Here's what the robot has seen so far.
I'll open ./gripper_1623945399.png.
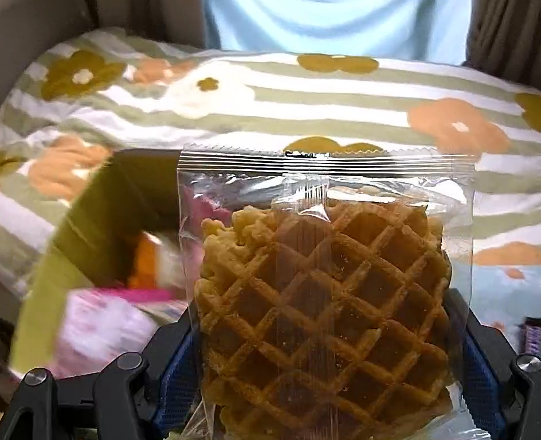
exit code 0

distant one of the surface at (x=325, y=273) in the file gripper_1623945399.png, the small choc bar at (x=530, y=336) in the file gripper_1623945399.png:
small choc bar at (x=530, y=336) in the file gripper_1623945399.png
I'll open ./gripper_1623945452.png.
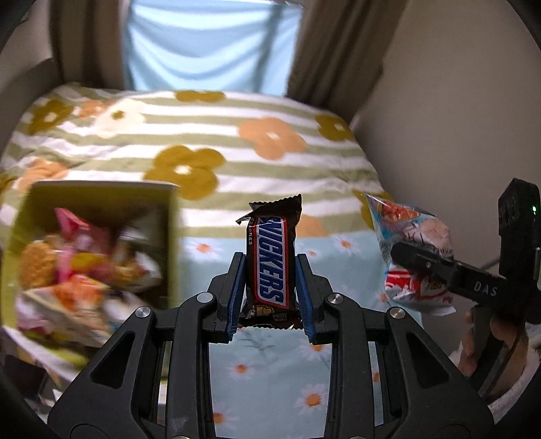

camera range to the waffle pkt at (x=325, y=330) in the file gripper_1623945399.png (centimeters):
8.5
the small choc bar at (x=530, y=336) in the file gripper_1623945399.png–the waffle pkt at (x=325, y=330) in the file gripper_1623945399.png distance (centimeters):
36.7
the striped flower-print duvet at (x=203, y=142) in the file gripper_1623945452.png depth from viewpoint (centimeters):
78.4
